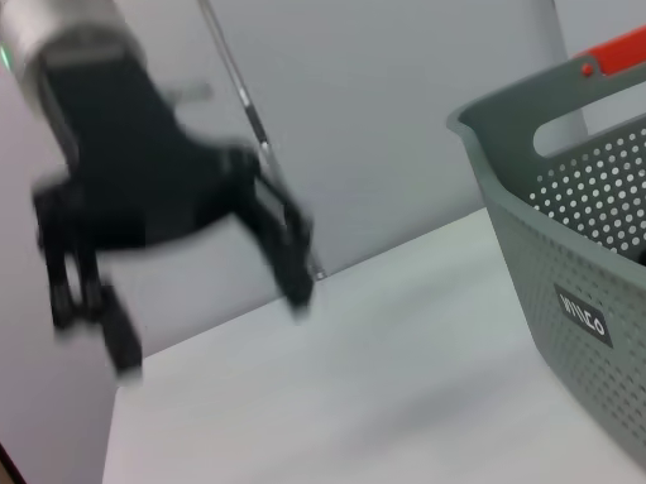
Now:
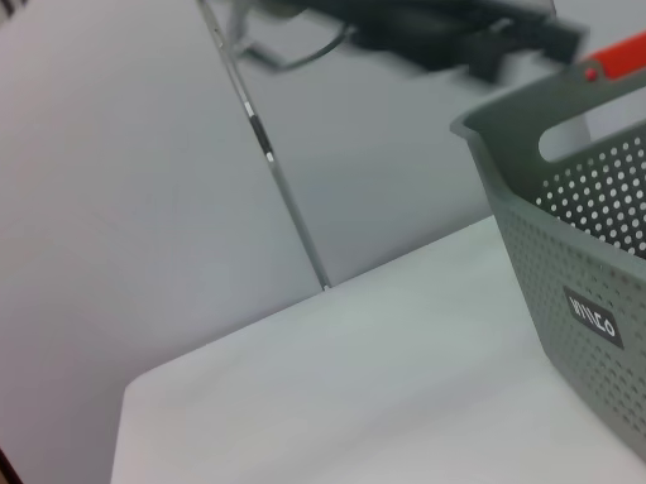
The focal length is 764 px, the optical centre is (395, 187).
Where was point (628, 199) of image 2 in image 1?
[622, 194]
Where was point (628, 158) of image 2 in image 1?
[623, 154]
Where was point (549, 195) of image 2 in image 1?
[543, 190]
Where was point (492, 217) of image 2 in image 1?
[486, 211]
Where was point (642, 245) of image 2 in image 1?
[635, 240]
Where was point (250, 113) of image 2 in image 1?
[246, 101]
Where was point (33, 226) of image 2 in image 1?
[28, 214]
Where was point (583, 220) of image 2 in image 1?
[576, 215]
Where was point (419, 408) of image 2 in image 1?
[410, 401]
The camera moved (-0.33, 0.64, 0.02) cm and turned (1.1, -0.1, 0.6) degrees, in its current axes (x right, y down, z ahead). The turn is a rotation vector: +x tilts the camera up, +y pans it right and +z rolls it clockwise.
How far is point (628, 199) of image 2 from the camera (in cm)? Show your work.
In image 1: (622, 194)
Lens distortion: small
With the camera's turn undone = (622, 194) rotated by (-1.1, 0.1, -0.6) degrees = (624, 206)
Parallax in y = 206 - 199 = 7 px, too small to triangulate
Estimated depth ≈ 59.9 cm
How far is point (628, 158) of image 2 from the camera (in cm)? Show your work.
In image 1: (623, 154)
Lens distortion: small
With the camera's turn undone = (623, 154) rotated by (-1.1, 0.1, -0.6) degrees = (624, 166)
Parallax in y = 166 - 158 = 8 px, too small to triangulate
Estimated depth ≈ 59.2 cm
